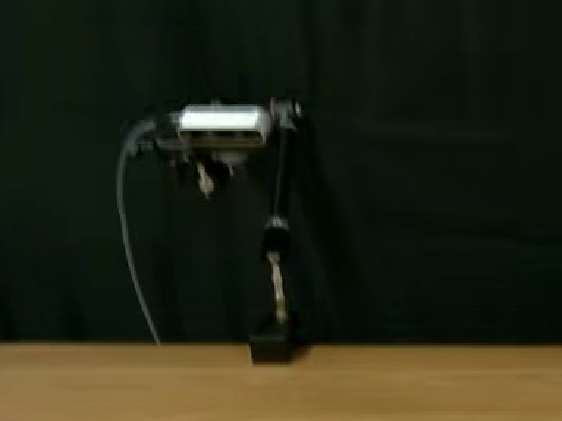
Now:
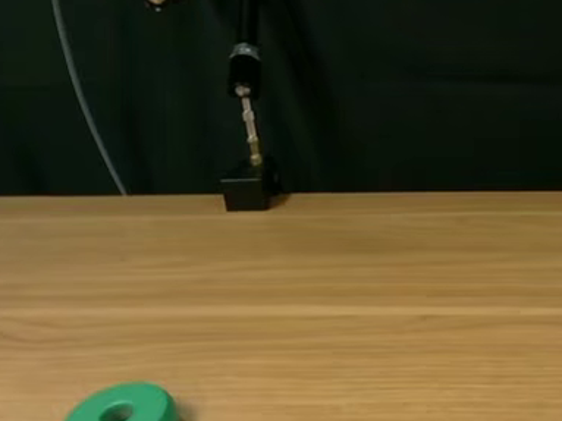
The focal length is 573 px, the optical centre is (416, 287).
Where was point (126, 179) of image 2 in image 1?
[160, 327]
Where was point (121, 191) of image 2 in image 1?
[155, 339]
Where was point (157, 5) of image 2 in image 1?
[207, 194]
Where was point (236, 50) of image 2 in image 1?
[270, 222]
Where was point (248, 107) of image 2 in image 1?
[277, 271]
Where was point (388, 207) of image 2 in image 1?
[402, 364]
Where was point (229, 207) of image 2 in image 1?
[255, 359]
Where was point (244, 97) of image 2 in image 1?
[274, 263]
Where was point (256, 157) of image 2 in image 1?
[281, 315]
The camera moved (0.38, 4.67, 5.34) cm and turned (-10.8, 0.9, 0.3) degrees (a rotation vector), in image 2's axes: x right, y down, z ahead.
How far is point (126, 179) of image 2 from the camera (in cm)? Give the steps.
Same point in image 1: (160, 327)
Lens distortion: small
Corrected for the turn = (160, 327) rotated by (10.8, -0.9, -0.3) degrees = (148, 220)
Shift in y = 220 - 179 = 41 px
Pixels from centre = 220 - 287 = -67 px
Depth = (focal length × move down - pixels from centre × move ahead) / shift = (573 × 4.67 - (-67) × 5.34) / 41 = (2675.91 - (-357.78)) / 41 = 3033.69 / 41 = 74.0 cm
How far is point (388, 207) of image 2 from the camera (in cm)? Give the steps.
Same point in image 1: (402, 364)
Lens distortion: small
Corrected for the turn = (402, 364) rotated by (10.8, -0.9, -0.3) degrees = (393, 256)
Shift in y = 256 - 207 = 49 px
Pixels from centre = 256 - 287 = -31 px
Depth = (focal length × move down - pixels from centre × move ahead) / shift = (573 × 4.67 - (-31) × 5.34) / 49 = (2675.91 - (-165.54)) / 49 = 2841.45 / 49 = 58.0 cm
